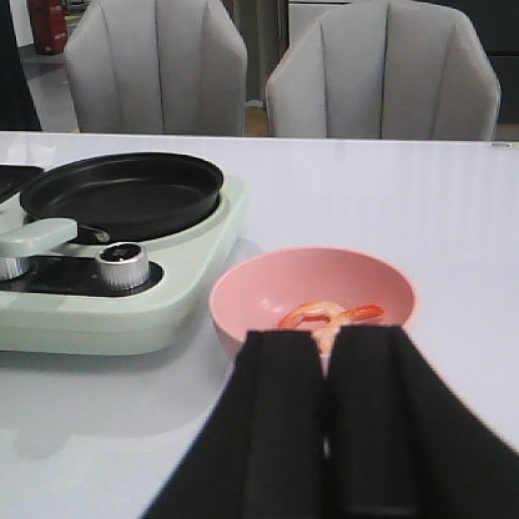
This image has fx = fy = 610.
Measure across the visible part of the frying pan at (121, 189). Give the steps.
True span ≈ 15.4 cm
Opposite edges: (21, 205), (219, 191)
Apparent span = √((219 - 21)² + (205 - 191)²) = 198 px
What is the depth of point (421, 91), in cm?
130.8
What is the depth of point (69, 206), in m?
0.529
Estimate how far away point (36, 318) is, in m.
0.381
